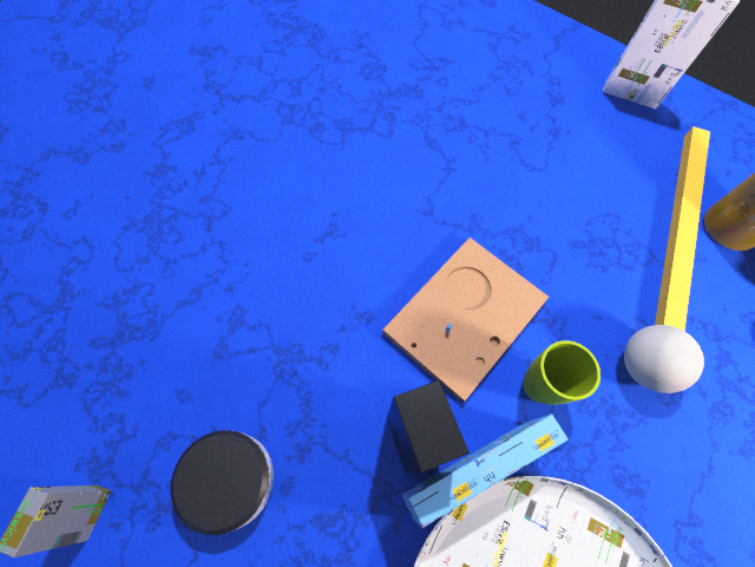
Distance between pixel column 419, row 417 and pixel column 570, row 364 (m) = 0.199 m
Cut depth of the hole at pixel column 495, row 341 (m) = 0.007 m
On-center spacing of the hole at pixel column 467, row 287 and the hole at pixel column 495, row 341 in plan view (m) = 0.065 m
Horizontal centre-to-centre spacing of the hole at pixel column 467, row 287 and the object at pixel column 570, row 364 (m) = 0.125 m
